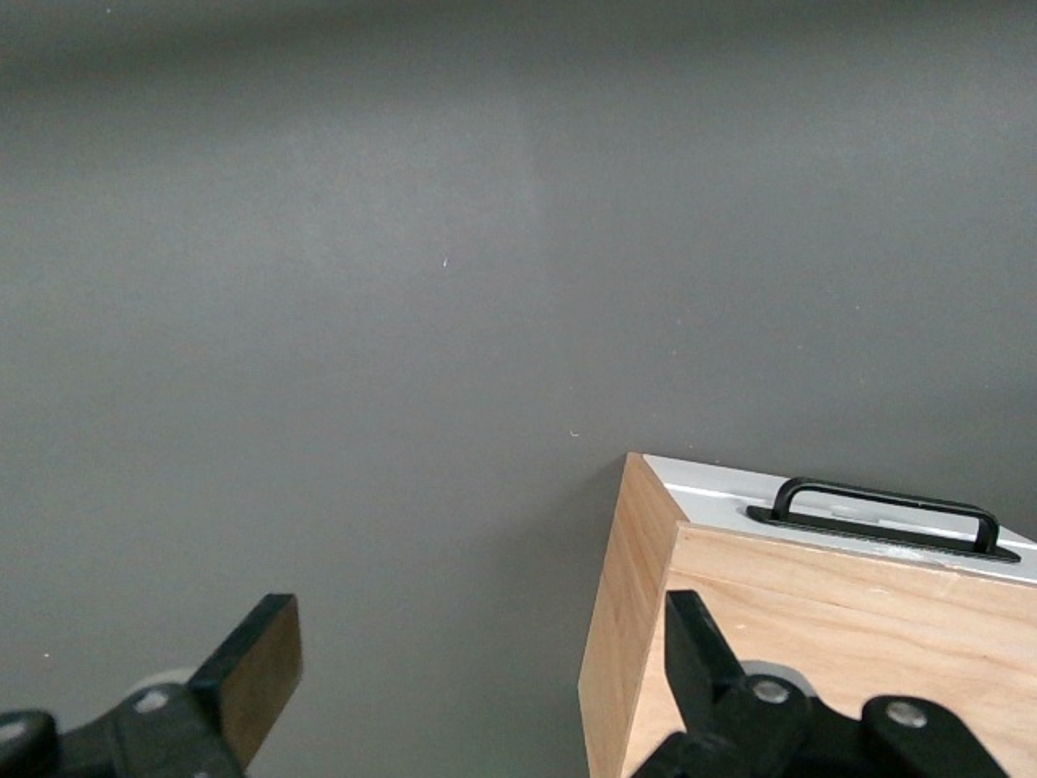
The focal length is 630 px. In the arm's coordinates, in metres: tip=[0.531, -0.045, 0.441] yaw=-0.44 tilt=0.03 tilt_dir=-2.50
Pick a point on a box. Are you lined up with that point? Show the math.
Box: at (810, 649)
Going straight down, the gripper lands at: (520, 406)
Offset right in the image ≈ 0.198 m
Offset up in the image ≈ -0.140 m
Image right, in the arm's axes = (cos(yaw), sin(yaw)) = (cos(-0.44), sin(-0.44)) = (0.905, -0.426)
Image up, in the arm's axes = (-sin(yaw), cos(yaw)) = (0.426, 0.905)
Move = offset right · image right + offset up · image up = 0.198 · (0.905, -0.426) + (-0.140) · (0.426, 0.905) = (0.120, -0.211) m
Target = tip + move = (0.531, -0.045) + (0.120, -0.211) = (0.651, -0.256) m
Length of the move = √(0.120² + (-0.211)²) = 0.243 m
Lined up (within 0.02 m)? 0.243 ≥ 0.02, so no
